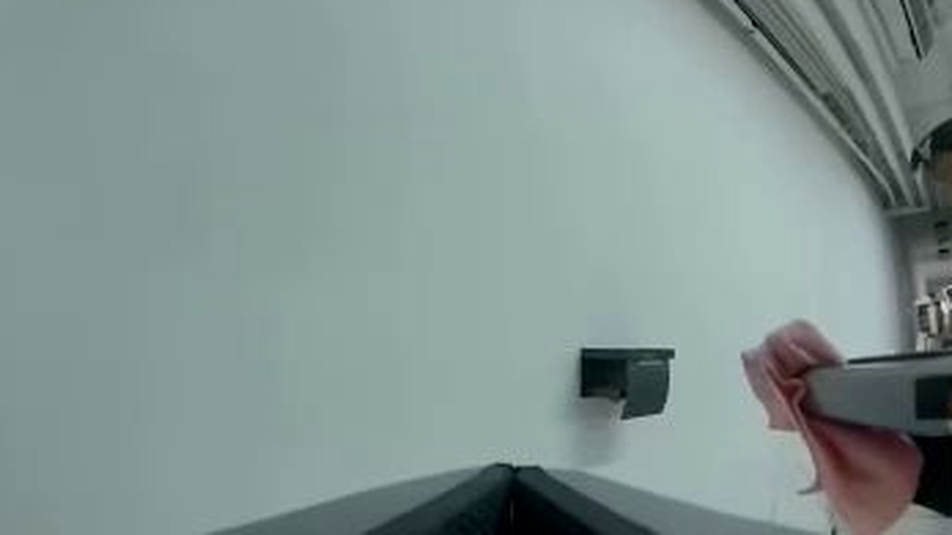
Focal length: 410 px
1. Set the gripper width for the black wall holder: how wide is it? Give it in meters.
0.177
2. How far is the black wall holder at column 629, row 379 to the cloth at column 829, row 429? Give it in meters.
0.587
